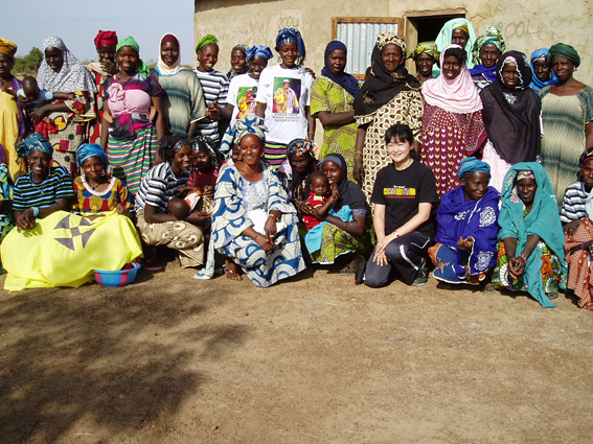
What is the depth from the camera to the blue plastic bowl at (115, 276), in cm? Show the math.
Opposite edges: (95, 277), (140, 267)
Physical size across the view ~ 41.0 cm
Apparent size = sqrt((140 - 95)**2 + (277 - 267)**2) = 46 px
Focal length ~ 550 px
Distance from the camera = focal length * physical size / apparent size = 550 * 41.0 / 46 = 490.2 cm
